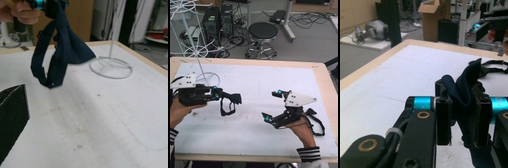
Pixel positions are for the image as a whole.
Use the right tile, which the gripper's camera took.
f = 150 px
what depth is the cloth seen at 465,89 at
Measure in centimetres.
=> 9.2 cm
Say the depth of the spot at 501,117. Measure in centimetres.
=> 6.6 cm
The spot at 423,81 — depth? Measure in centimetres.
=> 44.8 cm
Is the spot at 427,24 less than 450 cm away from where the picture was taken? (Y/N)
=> Y
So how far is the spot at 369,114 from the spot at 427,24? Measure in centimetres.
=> 219.0 cm
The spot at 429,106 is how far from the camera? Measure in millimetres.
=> 86 mm
